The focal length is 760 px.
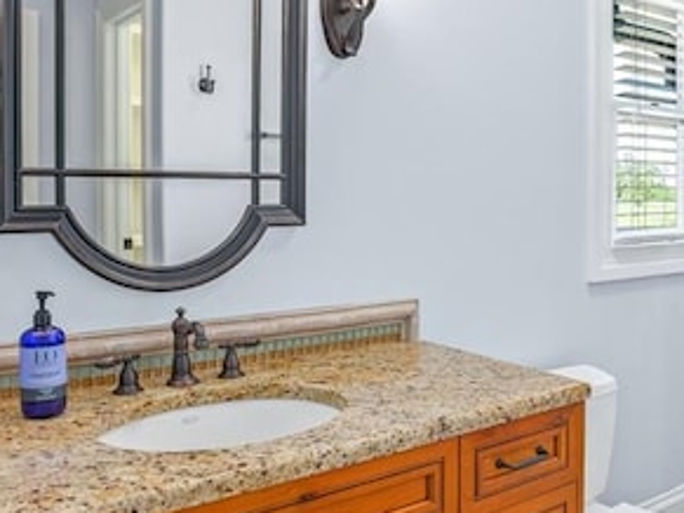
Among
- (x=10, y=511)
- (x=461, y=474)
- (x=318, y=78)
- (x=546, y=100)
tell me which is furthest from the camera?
(x=546, y=100)

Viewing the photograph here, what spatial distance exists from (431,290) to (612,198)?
83 centimetres

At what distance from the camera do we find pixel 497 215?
2204 millimetres

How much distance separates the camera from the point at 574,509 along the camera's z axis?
60.8 inches

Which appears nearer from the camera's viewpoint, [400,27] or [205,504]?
[205,504]

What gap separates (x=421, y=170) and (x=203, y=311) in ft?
2.31

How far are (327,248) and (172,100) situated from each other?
0.51 m

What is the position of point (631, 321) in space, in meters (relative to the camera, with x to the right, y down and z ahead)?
(1.02, 0.23, 2.58)

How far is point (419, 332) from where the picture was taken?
2053mm

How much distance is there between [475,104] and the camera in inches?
83.8

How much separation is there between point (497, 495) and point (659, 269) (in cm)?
155

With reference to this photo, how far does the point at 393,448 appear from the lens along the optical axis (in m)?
1.25

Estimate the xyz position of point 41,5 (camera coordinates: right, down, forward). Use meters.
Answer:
(-0.57, -0.49, 1.51)

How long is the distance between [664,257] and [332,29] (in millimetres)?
1557

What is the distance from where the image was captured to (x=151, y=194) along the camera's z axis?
5.41ft

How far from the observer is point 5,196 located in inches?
59.1

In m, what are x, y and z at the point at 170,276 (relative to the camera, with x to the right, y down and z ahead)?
(-0.36, 0.04, 1.67)

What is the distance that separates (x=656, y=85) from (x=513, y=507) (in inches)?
70.5

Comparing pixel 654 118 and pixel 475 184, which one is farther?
pixel 654 118

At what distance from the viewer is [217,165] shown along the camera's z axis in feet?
5.63

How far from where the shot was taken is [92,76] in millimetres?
1570

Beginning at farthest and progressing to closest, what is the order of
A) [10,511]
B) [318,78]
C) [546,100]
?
[546,100] > [318,78] > [10,511]
